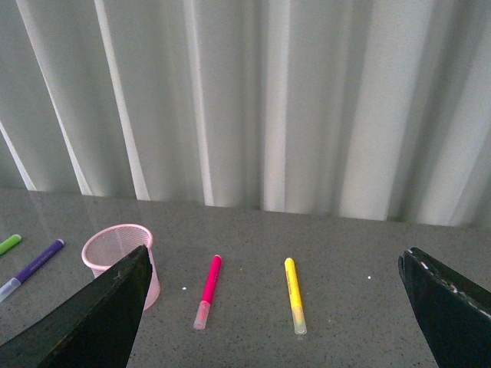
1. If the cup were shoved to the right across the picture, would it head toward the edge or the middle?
the middle
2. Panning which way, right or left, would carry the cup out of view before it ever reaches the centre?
right
